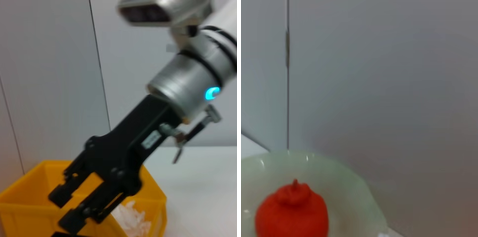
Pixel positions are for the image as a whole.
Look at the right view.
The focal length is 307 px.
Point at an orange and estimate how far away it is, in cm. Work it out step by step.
Position in the image: (293, 214)
Opposite edges: (258, 208), (326, 208)
Span in the image = 326 − 258 = 68 px
Physical span ≈ 7.9 cm
Distance = focal length × physical span ÷ span in the image = 307 × 7.9 ÷ 68 = 35.7 cm
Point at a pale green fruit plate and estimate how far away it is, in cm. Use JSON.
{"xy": [356, 196], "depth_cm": 38.3}
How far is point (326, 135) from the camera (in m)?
0.411
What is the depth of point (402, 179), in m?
0.354
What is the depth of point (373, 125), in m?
0.351
